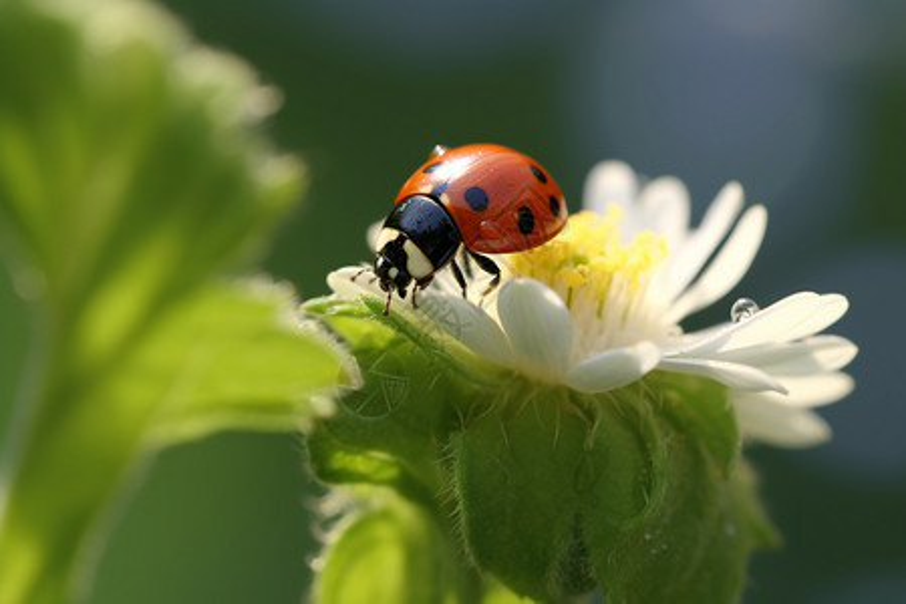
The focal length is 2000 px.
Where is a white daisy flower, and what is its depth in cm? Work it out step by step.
Location: (647, 303)
Edge pixels: (333, 274), (852, 347)
Apparent size = sqrt((852 - 333)^2 + (347 - 274)^2) = 524 px
True size ≈ 1.8 cm
Distance from the camera = focal length * true size / apparent size = 2000 * 1.8 / 524 = 6.9 cm
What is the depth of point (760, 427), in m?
0.07
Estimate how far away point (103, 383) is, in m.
0.05
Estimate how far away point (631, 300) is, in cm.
6.9
